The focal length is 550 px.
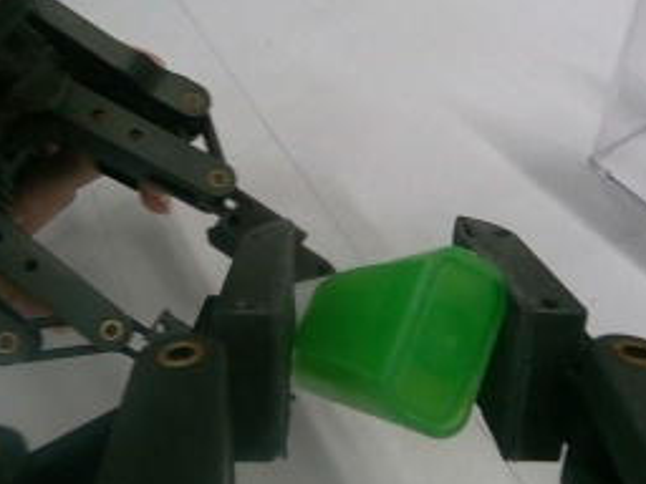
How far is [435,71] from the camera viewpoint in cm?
28.6

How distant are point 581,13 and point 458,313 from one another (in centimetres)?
28.3

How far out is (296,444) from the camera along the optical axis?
18.1 centimetres

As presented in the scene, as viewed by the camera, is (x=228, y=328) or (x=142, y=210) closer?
(x=228, y=328)

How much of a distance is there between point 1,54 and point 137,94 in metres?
0.031

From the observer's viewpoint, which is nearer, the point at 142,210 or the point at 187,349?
the point at 187,349

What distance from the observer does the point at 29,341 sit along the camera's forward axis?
12.3 centimetres

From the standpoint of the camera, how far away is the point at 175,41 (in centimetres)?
34.3

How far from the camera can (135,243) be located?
0.813 ft

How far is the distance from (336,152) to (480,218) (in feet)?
0.251

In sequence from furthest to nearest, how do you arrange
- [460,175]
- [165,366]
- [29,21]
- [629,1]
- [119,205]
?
[629,1] → [119,205] → [460,175] → [29,21] → [165,366]

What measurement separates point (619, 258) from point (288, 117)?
0.547 feet

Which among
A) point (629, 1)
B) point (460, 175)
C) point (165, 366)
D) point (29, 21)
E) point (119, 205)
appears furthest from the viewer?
point (629, 1)

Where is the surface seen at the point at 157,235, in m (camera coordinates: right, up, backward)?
(-0.074, 0.003, -0.248)

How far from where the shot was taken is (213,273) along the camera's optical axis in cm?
23.0

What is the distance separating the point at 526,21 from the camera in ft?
0.984

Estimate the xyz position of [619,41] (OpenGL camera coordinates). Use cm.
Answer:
(15.2, 10.3, -27.7)

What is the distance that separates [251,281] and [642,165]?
185mm

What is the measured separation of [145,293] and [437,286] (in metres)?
0.176

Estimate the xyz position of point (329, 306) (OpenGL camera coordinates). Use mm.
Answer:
(1, -11, -93)

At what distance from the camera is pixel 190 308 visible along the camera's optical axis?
0.221 m

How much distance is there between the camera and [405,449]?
17.5 cm

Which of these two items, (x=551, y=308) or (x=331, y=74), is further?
(x=331, y=74)
